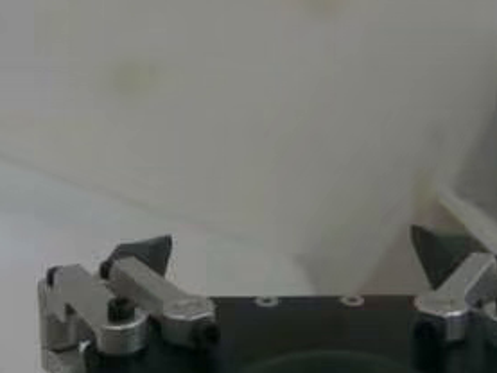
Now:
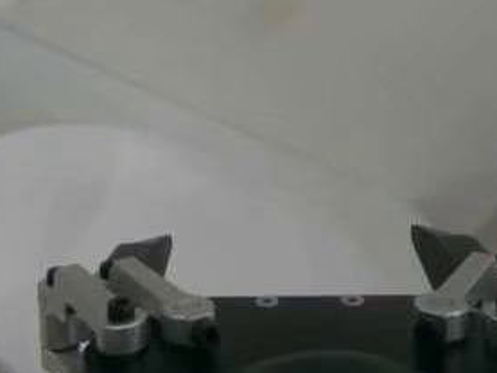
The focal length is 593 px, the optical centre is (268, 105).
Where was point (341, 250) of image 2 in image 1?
hidden
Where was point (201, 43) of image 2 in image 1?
[67, 111]
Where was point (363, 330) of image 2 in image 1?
on the gripper
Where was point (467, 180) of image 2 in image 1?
[349, 231]
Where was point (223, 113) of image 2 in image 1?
[94, 180]
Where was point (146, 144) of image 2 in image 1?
out of view
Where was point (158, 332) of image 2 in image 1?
on the gripper
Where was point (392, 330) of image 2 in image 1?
on the gripper
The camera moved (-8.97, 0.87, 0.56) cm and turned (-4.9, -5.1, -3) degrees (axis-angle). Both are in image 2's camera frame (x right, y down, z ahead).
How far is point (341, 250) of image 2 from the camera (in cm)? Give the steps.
Match in image 1: hidden, so can't triangulate
Estimated depth ≈ 51.3 cm
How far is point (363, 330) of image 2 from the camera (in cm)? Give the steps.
Match in image 1: it moves with the camera, so can't triangulate
Estimated depth ≈ 15.0 cm
